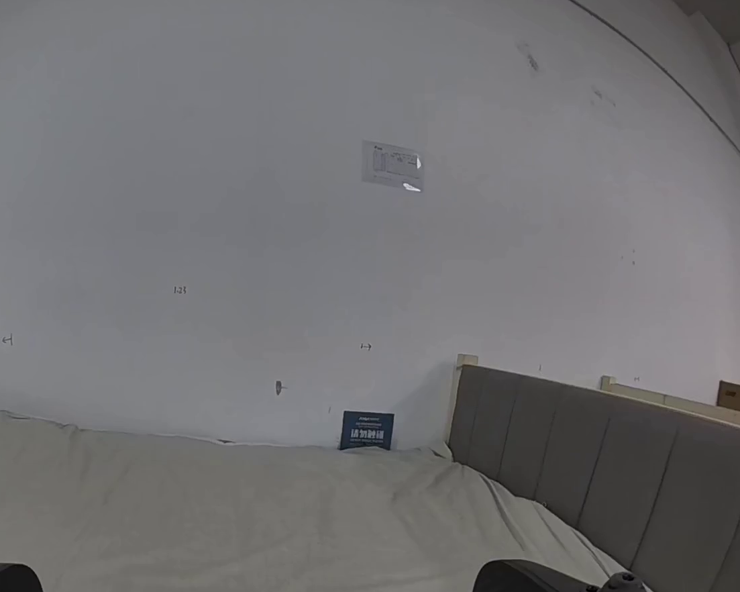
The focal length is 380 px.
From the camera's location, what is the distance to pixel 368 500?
0.723m

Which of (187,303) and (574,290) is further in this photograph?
(574,290)

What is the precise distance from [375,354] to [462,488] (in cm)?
52.4

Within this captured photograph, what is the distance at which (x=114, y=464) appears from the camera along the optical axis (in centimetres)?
65.3

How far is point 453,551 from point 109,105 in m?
1.607

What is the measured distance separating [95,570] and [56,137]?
4.540 feet

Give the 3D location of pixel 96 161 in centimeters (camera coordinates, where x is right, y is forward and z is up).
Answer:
(-86.4, 101.8, 51.1)

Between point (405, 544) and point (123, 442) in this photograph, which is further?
point (123, 442)

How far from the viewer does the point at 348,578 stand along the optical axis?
437mm

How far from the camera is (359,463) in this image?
3.181 feet

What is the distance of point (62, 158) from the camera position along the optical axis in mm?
981

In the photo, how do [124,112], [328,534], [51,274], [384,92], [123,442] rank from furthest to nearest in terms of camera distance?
[384,92]
[124,112]
[51,274]
[123,442]
[328,534]

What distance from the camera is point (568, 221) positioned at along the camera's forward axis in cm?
155.4

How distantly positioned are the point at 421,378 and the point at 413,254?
16.36 inches

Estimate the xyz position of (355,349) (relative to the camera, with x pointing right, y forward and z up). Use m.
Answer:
(-0.046, 1.219, -0.169)

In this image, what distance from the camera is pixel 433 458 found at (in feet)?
3.553

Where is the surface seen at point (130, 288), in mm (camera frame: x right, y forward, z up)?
(-729, 1022, 50)

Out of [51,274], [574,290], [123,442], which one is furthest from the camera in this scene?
[574,290]

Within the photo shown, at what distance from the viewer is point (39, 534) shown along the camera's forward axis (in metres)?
0.326

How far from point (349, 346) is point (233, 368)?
37.7 centimetres

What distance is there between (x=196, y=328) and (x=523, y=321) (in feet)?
3.864

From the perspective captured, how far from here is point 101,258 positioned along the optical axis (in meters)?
1.001

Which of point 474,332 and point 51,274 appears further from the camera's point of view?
point 474,332
